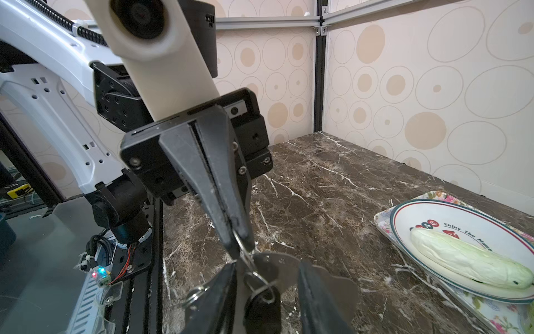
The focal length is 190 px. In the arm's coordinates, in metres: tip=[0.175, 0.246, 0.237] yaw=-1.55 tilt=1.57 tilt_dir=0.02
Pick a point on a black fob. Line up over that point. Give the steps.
Black fob: at (261, 309)
Spot straight below the gripper: (267, 272)
Error right in the picture ≈ -0.003 m
Error up in the picture ≈ -0.012 m
Picture right, in the arm's axes = (cos(yaw), sin(yaw)) = (cos(-1.55), sin(-1.55)) = (0.021, -1.000)
Picture up, in the arm's axes = (-sin(yaw), cos(yaw)) = (1.000, 0.021)
Move = error right × picture right + error up × picture up = -0.003 × (0.021, -1.000) + (-0.012) × (1.000, 0.021) = (-0.012, 0.003) m
New position = tip + move = (0.175, 0.246) + (-0.012, 0.003) = (0.163, 0.249) m
Length of the move = √((-0.012)² + 0.003²) = 0.012 m
Lined up before the move (within 0.02 m)? 0.012 < 0.02, so yes
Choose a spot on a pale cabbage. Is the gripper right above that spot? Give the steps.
Pale cabbage: at (467, 260)
Spot straight below the gripper: (267, 272)
Error right in the picture ≈ 0.281 m
Error up in the picture ≈ 0.125 m
Picture right, in the arm's axes = (cos(yaw), sin(yaw)) = (cos(-1.55), sin(-1.55)) = (0.021, -1.000)
Picture up, in the arm's axes = (-sin(yaw), cos(yaw)) = (1.000, 0.021)
Move = error right × picture right + error up × picture up = 0.281 × (0.021, -1.000) + 0.125 × (1.000, 0.021) = (0.131, -0.278) m
New position = tip + move = (0.175, 0.246) + (0.131, -0.278) = (0.306, -0.032) m
Length of the move = √(0.131² + (-0.278)²) = 0.307 m
Lined up (within 0.02 m)? 0.307 ≥ 0.02, so no
